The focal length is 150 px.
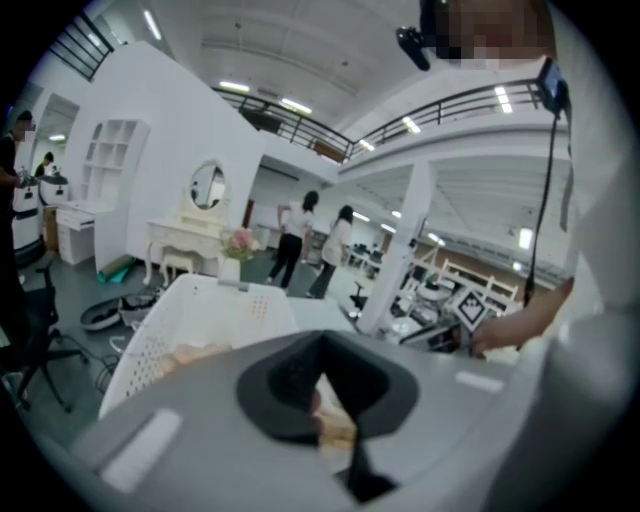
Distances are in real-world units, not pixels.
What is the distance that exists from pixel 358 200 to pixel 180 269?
4.77 metres

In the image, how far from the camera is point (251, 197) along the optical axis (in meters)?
3.59

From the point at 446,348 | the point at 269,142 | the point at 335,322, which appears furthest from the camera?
the point at 269,142

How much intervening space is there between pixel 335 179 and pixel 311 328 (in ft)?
11.99

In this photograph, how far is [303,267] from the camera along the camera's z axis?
3.99 metres

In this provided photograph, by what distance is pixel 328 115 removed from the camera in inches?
162.14

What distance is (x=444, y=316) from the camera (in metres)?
0.27

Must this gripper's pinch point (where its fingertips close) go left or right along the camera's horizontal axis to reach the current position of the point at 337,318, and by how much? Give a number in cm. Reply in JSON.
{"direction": "right", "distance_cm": 7.4}

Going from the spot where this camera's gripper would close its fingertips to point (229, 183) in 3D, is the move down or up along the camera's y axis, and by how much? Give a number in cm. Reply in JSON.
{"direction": "up", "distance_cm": 95.5}

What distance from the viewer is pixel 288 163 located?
2.92m

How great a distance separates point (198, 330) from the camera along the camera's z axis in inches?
12.49

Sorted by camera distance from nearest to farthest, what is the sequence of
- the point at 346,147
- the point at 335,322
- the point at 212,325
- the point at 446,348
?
the point at 446,348, the point at 212,325, the point at 335,322, the point at 346,147

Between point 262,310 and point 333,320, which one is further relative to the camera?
point 333,320

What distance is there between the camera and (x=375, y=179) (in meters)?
2.71

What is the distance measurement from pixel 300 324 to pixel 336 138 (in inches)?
181.62

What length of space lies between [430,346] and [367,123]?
5.63 meters

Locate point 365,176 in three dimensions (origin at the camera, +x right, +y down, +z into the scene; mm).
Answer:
(845, -1522, 2628)

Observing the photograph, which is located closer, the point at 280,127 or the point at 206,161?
the point at 206,161

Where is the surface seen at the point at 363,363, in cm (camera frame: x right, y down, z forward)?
(2.1, 5.5, 6.6)

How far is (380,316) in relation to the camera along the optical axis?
5.817ft

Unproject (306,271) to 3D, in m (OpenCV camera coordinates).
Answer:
(-0.372, 0.394, 3.754)

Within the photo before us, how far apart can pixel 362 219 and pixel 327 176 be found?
257.0 centimetres

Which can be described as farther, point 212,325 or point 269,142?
point 269,142

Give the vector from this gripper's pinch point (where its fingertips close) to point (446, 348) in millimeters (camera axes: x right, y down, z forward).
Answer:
(243, 133, 112)

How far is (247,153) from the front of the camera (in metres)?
1.59

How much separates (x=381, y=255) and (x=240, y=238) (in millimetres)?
5321

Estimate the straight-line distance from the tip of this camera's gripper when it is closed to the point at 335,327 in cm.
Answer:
60.5
